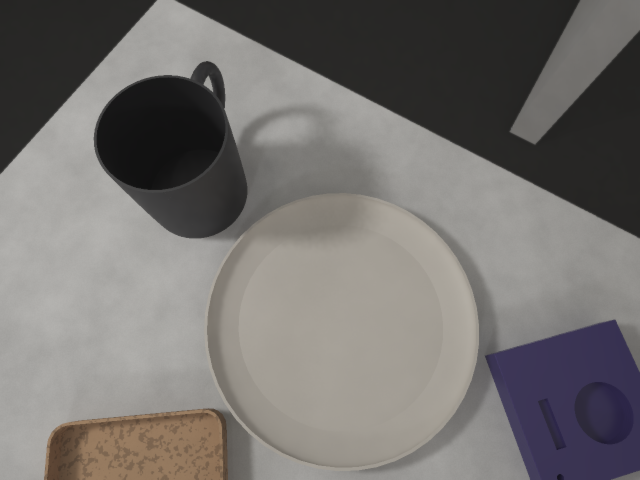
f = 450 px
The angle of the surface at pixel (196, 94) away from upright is 0 degrees.
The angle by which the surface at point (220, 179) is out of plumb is 0 degrees.
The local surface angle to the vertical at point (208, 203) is 1 degree.
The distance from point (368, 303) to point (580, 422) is 17cm.
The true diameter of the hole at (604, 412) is 4cm.
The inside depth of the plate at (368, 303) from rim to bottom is 1cm.
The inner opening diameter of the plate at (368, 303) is 20cm.
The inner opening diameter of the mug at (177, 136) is 8cm.
